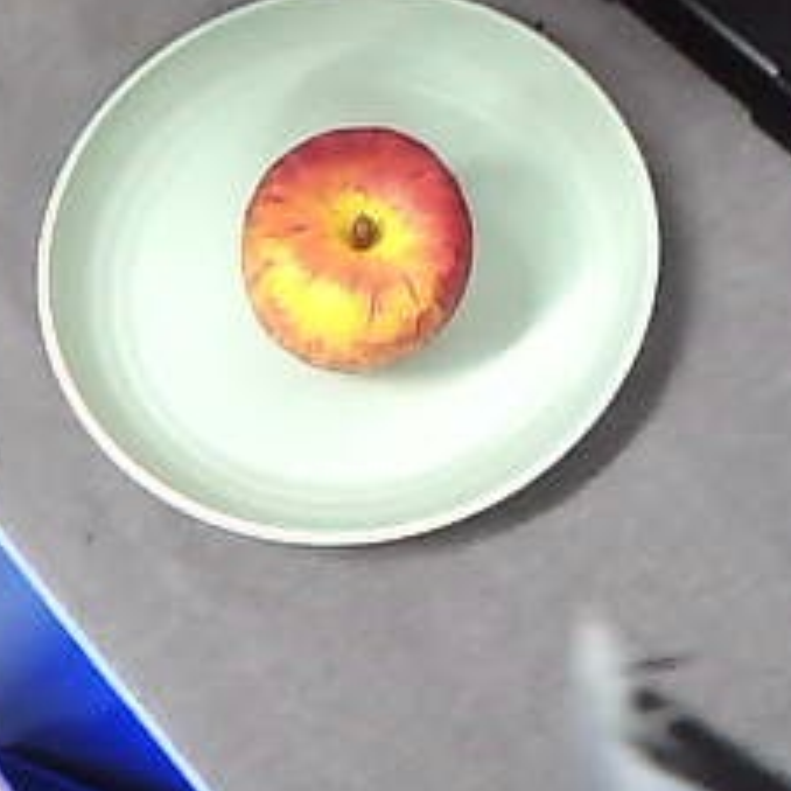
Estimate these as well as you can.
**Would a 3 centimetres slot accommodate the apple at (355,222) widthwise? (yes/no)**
no

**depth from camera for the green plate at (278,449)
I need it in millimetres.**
roughly 504 millimetres

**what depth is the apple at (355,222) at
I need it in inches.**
roughly 18.4 inches

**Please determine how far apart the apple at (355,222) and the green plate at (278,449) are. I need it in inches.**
roughly 3.2 inches

